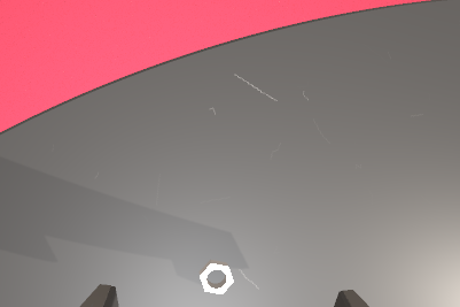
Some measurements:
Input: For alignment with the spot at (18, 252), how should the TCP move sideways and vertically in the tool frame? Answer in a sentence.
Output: The gripper is lined up with the spot at (18, 252) once it moves 9.9 cm left and 0.6 cm up.
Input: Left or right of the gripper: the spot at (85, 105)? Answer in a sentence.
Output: For alignment with the spot at (85, 105), the direction of travel is left.
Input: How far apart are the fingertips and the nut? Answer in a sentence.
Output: Measured from the fingertips, the nut is 1.9 cm away.
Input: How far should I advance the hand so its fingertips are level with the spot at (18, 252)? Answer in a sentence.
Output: The remaining forward travel before the fingers are even with the spot at (18, 252) is 2.0 cm.
